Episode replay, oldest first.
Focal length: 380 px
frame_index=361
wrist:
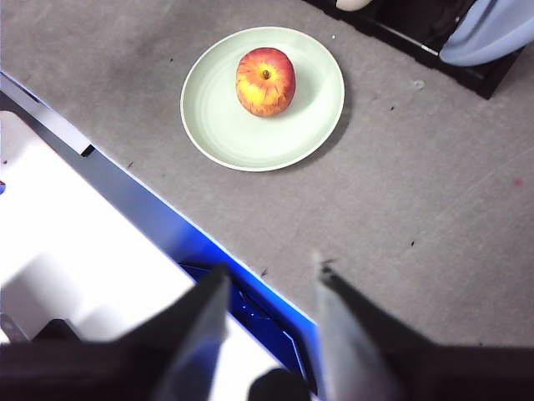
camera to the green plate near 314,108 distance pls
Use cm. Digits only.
46.0

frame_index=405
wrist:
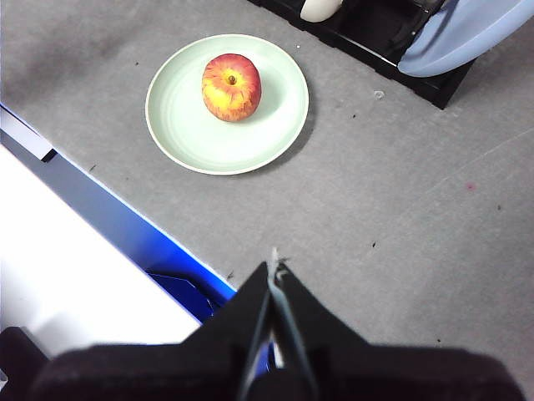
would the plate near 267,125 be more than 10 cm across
yes

